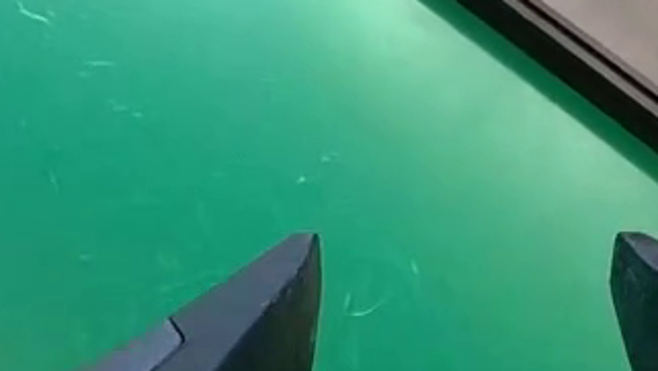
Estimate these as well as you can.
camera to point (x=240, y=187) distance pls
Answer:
0.254 m
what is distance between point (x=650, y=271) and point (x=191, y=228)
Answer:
0.179 m
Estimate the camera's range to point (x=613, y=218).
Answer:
0.277 m
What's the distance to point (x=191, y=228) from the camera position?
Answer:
0.242 m
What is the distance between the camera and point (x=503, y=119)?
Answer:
0.297 m
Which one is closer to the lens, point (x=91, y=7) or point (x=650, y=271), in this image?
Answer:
point (x=650, y=271)
